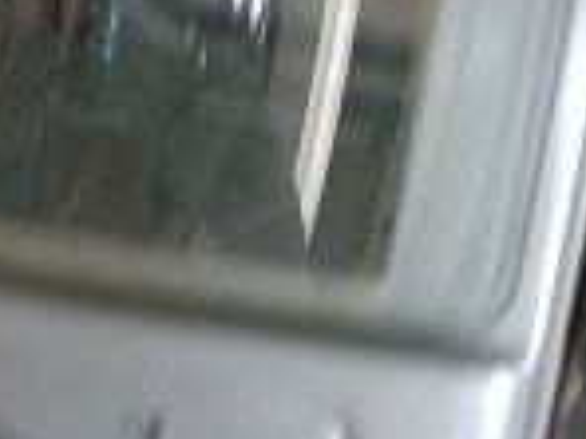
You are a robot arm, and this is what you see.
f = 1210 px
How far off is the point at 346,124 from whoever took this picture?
16.2 centimeters
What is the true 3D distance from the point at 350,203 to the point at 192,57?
3.0 centimeters
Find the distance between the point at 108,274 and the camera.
16.4 centimeters
